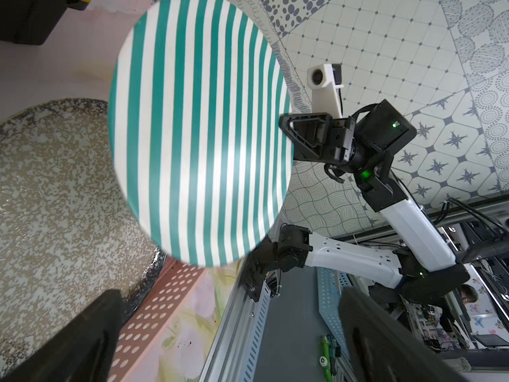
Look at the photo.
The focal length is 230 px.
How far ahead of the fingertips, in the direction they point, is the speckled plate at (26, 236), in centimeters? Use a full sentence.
In the pointing direction, the distance still to close between the jaws and the speckled plate at (26, 236) is 10.2 centimeters.

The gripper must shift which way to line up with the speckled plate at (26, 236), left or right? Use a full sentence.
With respect to the fingers, the speckled plate at (26, 236) is located on the left.

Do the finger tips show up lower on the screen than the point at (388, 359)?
No.

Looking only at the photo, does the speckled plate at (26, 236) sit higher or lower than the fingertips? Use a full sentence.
The speckled plate at (26, 236) is higher in the photo.

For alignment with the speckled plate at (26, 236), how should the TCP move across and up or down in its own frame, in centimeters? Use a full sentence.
Aligning the claw with the speckled plate at (26, 236) in gripper coordinates takes 18.9 centimeters to the left and 5.9 centimeters down.

